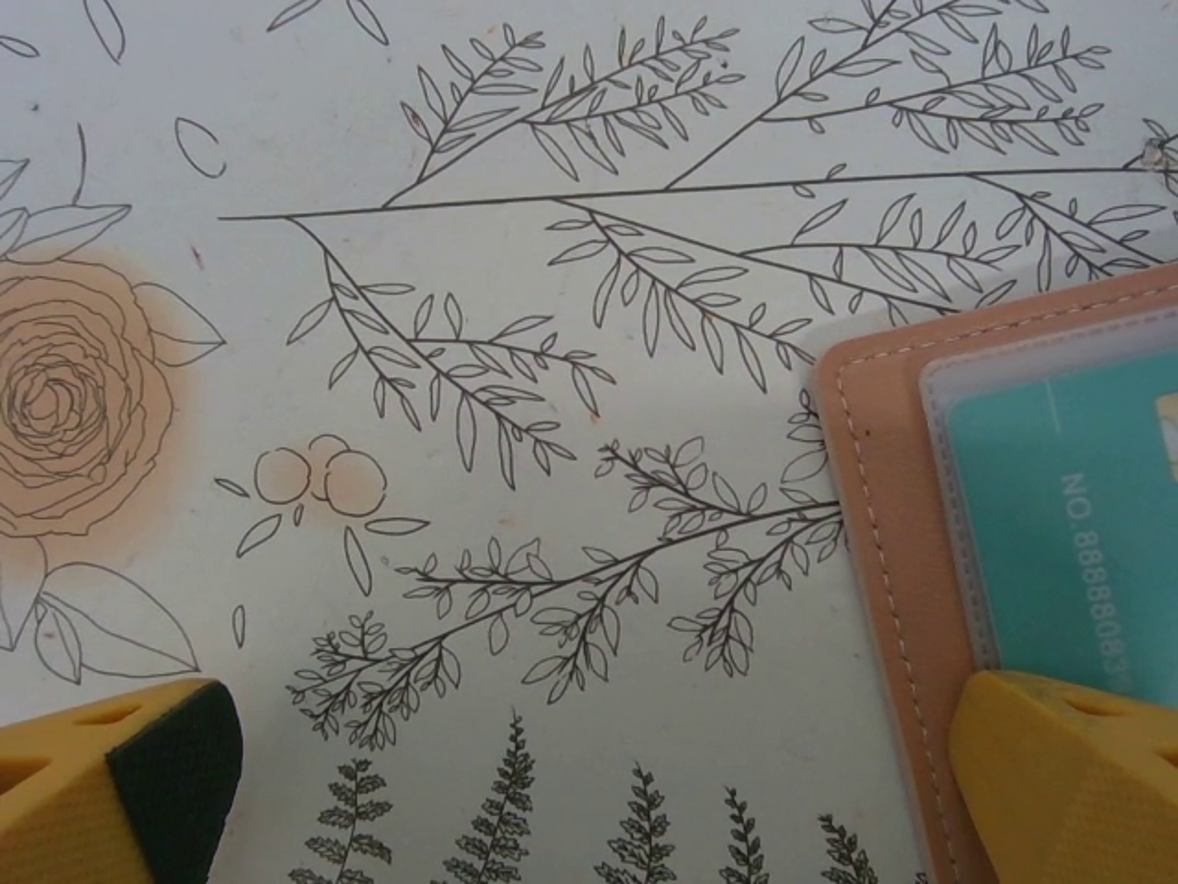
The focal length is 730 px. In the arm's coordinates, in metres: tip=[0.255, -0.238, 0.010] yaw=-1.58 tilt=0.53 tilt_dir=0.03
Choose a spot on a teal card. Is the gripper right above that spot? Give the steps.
Teal card: at (1064, 459)
Where the gripper would land: (597, 702)
Gap right in the picture ≈ 0.060 m
Gap up in the picture ≈ 0.032 m
Picture right, in the arm's axes = (cos(yaw), sin(yaw)) = (cos(-1.58), sin(-1.58)) = (-0.009, -1.000)
Picture up, in the arm's axes = (-sin(yaw), cos(yaw)) = (1.000, -0.009)
Move = gap right · picture right + gap up · picture up = 0.060 · (-0.009, -1.000) + 0.032 · (1.000, -0.009) = (0.031, -0.060) m
Target = tip + move = (0.255, -0.238) + (0.031, -0.060) = (0.286, -0.298) m
Distance to move = √(0.031² + (-0.060)²) = 0.068 m
Lined up (within 0.02 m)? 0.068 ≥ 0.02, so no
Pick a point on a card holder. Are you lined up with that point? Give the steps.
Card holder: at (869, 376)
Where the gripper would land: (597, 702)
Gap right in the picture ≈ 0.038 m
Gap up in the picture ≈ 0.043 m
Picture right, in the arm's axes = (cos(yaw), sin(yaw)) = (cos(-1.58), sin(-1.58)) = (-0.009, -1.000)
Picture up, in the arm's axes = (-sin(yaw), cos(yaw)) = (1.000, -0.009)
Move = gap right · picture right + gap up · picture up = 0.038 · (-0.009, -1.000) + 0.043 · (1.000, -0.009) = (0.043, -0.038) m
Target = tip + move = (0.255, -0.238) + (0.043, -0.038) = (0.298, -0.276) m
Distance to move = √(0.043² + (-0.038)²) = 0.057 m
Lined up (within 0.02 m)? 0.057 ≥ 0.02, so no
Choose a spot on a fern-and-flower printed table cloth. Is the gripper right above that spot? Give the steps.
Fern-and-flower printed table cloth: at (418, 317)
Where the gripper would land: (597, 702)
Gap right in the picture ≈ -0.024 m
Gap up in the picture ≈ 0.054 m
Picture right, in the arm's axes = (cos(yaw), sin(yaw)) = (cos(-1.58), sin(-1.58)) = (-0.009, -1.000)
Picture up, in the arm's axes = (-sin(yaw), cos(yaw)) = (1.000, -0.009)
Move = gap right · picture right + gap up · picture up = -0.024 · (-0.009, -1.000) + 0.054 · (1.000, -0.009) = (0.054, 0.024) m
Target = tip + move = (0.255, -0.238) + (0.054, 0.024) = (0.309, -0.214) m
Distance to move = √(0.054² + 0.024²) = 0.059 m
Lined up (within 0.02 m)? 0.059 ≥ 0.02, so no
